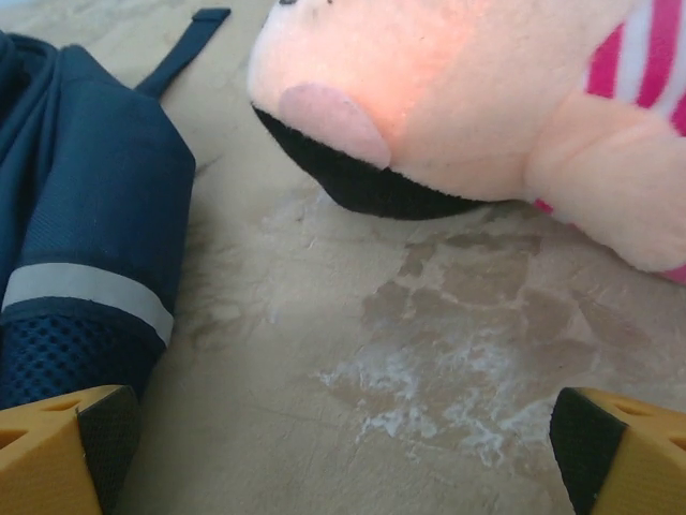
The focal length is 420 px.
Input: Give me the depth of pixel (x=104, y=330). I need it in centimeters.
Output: Somewhere near 11.5cm.
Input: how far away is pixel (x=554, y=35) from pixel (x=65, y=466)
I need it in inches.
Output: I get 5.1in.
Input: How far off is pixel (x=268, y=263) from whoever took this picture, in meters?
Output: Its depth is about 0.166m.
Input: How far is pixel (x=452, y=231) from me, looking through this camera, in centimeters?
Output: The camera is 15.9cm from pixel (x=452, y=231).
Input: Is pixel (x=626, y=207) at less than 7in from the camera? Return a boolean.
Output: true
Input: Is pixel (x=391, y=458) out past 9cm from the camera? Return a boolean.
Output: true
